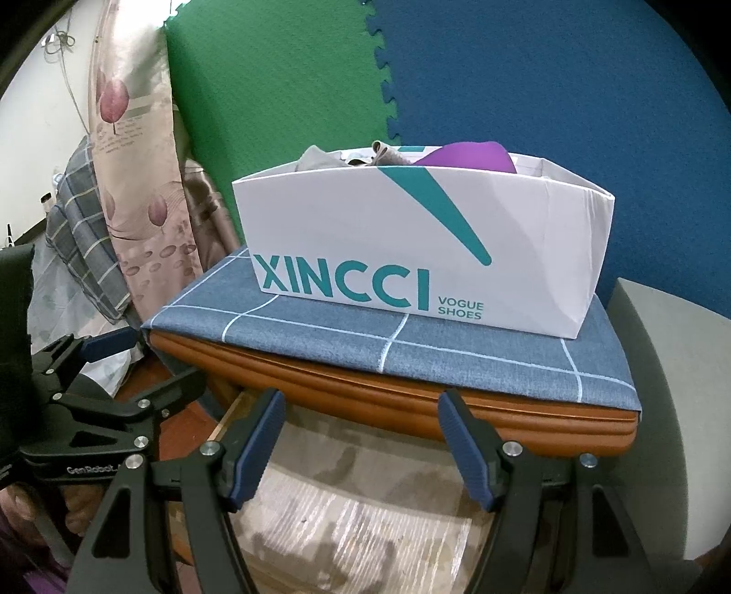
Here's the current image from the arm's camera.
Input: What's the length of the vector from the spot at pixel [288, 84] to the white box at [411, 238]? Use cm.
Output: 55.3 cm
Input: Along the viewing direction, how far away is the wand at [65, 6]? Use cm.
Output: not in this picture
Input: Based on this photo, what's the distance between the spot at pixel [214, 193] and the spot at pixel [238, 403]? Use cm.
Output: 62.3 cm
